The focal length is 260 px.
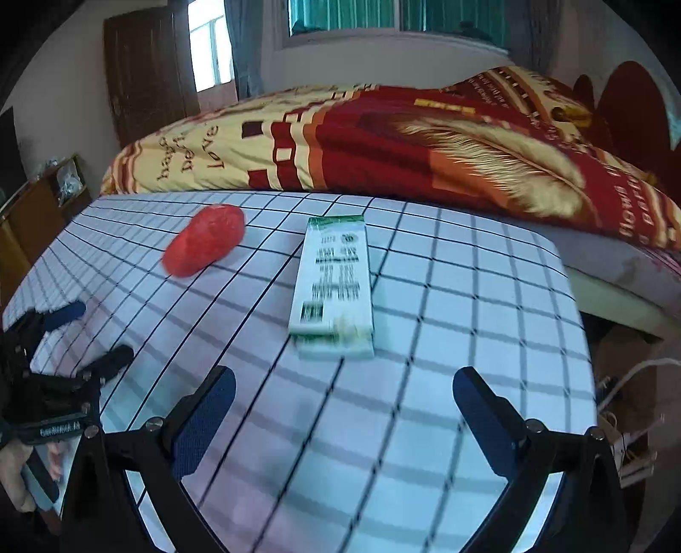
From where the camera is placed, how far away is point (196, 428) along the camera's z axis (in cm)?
7.0

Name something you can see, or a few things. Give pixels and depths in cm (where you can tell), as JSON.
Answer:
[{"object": "cardboard box", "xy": [332, 283], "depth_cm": 17.9}, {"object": "wooden shelf", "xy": [38, 204]}]

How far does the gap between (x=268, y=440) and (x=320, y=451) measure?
3.4 cm

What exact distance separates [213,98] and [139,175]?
2406 millimetres

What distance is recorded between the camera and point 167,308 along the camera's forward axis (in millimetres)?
223

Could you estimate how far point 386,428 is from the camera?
14.5cm

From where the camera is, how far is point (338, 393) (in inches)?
6.43

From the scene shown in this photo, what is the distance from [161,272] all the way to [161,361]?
5.30 inches

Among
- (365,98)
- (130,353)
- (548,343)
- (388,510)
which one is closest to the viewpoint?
(388,510)

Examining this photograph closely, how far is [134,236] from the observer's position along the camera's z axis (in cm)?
33.2

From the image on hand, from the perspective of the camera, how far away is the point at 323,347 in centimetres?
16.7

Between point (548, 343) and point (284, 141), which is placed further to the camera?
point (284, 141)

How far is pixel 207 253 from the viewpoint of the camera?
0.789 ft

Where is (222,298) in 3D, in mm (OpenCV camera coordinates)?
(-115, 5, 229)

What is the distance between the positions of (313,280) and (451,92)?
150.4 centimetres

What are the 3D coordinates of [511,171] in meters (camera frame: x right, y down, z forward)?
(0.231, -0.168, 0.275)

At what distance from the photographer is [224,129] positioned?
1.236 feet

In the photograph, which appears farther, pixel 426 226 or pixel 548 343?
pixel 426 226
